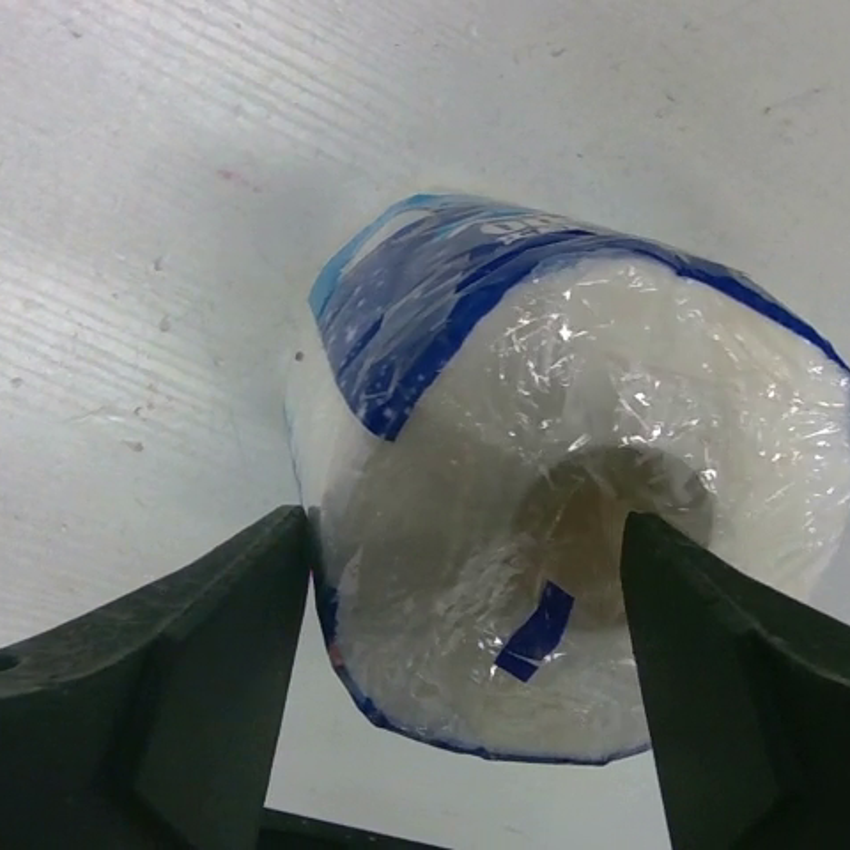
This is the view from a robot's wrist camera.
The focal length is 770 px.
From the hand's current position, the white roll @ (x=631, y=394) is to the right.
